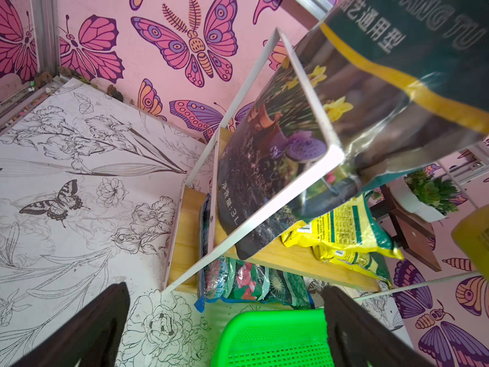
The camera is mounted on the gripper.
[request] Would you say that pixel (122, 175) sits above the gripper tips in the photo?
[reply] yes
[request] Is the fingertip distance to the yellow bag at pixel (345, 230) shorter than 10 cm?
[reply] no
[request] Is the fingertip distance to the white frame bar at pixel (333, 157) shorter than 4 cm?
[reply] no
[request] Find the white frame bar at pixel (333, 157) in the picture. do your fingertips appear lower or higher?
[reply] lower
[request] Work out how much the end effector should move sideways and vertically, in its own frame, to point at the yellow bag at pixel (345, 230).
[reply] right by 15.5 cm and down by 8.5 cm
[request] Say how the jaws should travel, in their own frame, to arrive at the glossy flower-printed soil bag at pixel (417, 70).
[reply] right by 11.5 cm, up by 8.7 cm and forward by 7.5 cm
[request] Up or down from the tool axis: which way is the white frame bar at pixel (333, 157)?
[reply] up
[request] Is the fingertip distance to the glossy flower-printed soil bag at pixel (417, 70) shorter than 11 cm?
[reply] no
